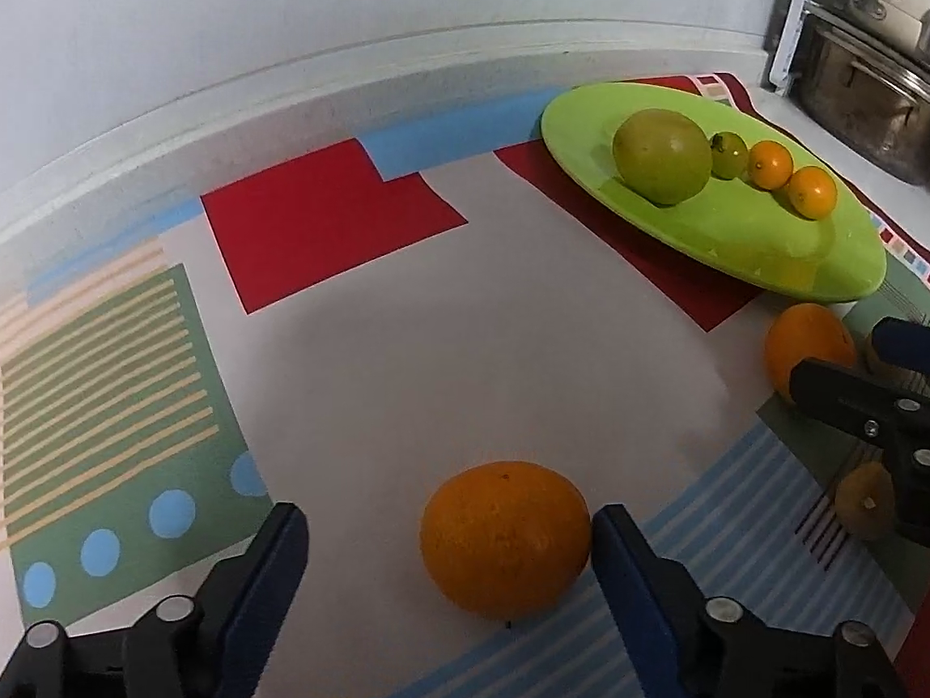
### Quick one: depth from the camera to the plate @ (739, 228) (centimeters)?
22 centimeters

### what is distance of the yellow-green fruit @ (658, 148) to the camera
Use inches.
8 inches

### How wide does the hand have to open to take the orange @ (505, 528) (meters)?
0.04 meters

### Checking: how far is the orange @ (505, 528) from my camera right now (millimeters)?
101 millimeters

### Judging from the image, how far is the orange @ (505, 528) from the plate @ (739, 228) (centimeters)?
21 centimeters

